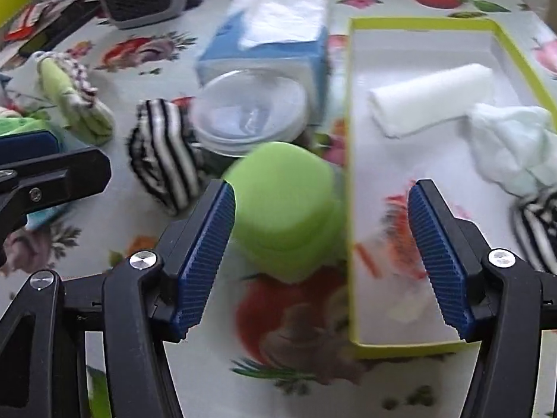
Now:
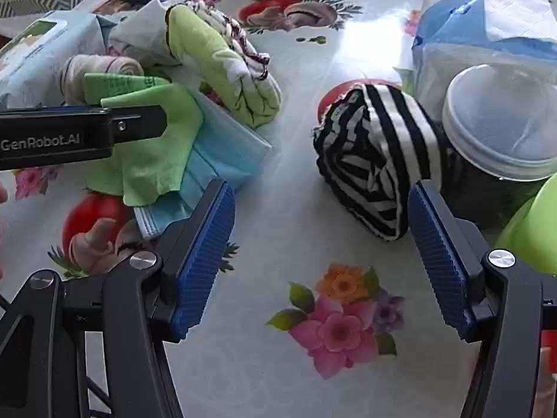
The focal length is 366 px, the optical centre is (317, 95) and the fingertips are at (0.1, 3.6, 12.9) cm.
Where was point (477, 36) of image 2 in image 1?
[231, 49]
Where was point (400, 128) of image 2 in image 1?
[157, 128]
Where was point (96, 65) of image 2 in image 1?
out of view
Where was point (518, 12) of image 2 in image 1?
[284, 21]
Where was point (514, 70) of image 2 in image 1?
[258, 71]
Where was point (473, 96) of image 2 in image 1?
[218, 98]
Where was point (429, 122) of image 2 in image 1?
[181, 122]
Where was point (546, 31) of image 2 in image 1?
[296, 34]
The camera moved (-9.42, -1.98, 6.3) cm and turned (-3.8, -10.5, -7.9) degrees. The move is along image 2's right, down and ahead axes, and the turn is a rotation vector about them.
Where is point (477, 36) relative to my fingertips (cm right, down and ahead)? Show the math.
In image 1: (231, 49)
Lens distortion: too large to triangulate
Depth by eye ≈ 18.4 cm
Right of the camera ≈ 8.7 cm
Down from the camera ≈ -3.2 cm
Offset = (right, down, depth) − fingertips = (8.7, -3.2, 18.4) − (0.1, 3.6, 12.9) = (8.6, -6.8, 5.5) cm
If I closed now, would that point be between the fingertips? no
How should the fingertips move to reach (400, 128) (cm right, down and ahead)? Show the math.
In image 1: (157, 128)
Lens distortion: too large to triangulate
Depth by eye ≈ 15.8 cm
Right of the camera = (x − centre x) × depth ÷ focal length = (400 − 317) × 15.8 ÷ 366 = 3.6 cm
Down from the camera = (y − centre y) × depth ÷ focal length = (128 − 95) × 15.8 ÷ 366 = 1.4 cm
Offset = (right, down, depth) − fingertips = (3.6, 1.4, 15.8) − (0.1, 3.6, 12.9) = (3.5, -2.2, 2.9) cm
If I closed now, would that point be between the fingertips? no
